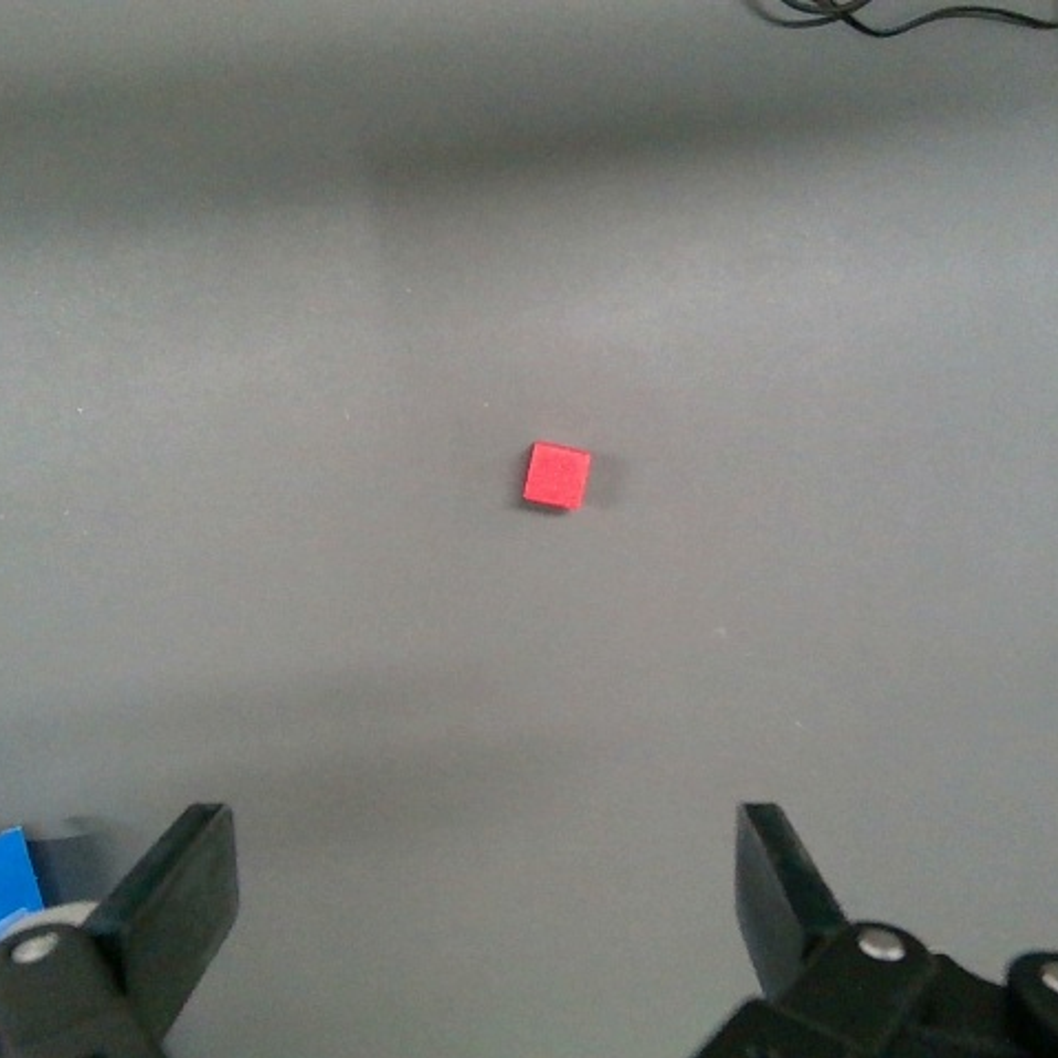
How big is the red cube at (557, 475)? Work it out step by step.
Real span ≈ 3.8 cm
Opposite edges: (528, 469), (586, 482)
Span in pixels = √((586 − 528)² + (482 − 469)²) = 59 px
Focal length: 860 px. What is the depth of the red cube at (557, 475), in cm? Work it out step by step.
Depth = focal length × real span / span in pixels = 860 × 3.8 / 59 = 55.4 cm
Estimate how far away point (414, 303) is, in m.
0.554
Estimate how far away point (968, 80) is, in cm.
53.5
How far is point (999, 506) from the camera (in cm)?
56.9
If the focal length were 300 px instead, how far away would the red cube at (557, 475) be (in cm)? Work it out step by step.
Depth = focal length × real span / span in pixels = 300 × 3.8 / 59 = 19.3 cm
